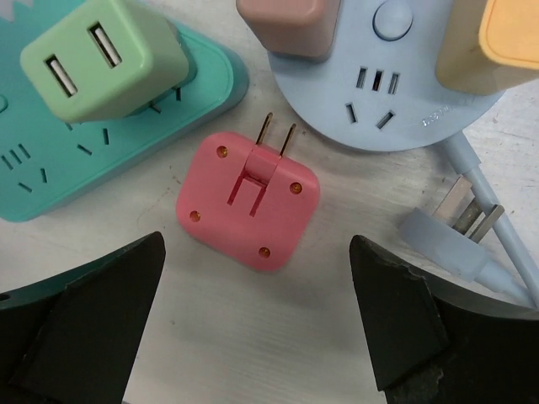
Input: In a horizontally flipped copy of this photo, which side would the round blue power strip at 396,110 be on compared with the pink plug at 248,198, left or right? Return JSON.
Output: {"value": "left"}
Input: To bring the tan adapter at 286,20 horizontally closer to the round blue power strip at 396,110, is moving it rightward in the image the wrong way? Return JSON.
Output: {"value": "no"}
Input: Going to the tan adapter at 286,20 after the yellow adapter at 509,34, would the gripper head right or left? Return JSON.
Output: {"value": "left"}
Input: Would a robot be mistaken if it reported that the yellow adapter at 509,34 appears left of the green adapter at 105,55 in the camera image? Return JSON.
Output: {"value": "yes"}
Input: As a shutter curtain closes across the frame starting from the right, which is hidden last, the teal power strip at 50,180 or the pink plug at 248,198? Return JSON.
Output: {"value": "the teal power strip"}
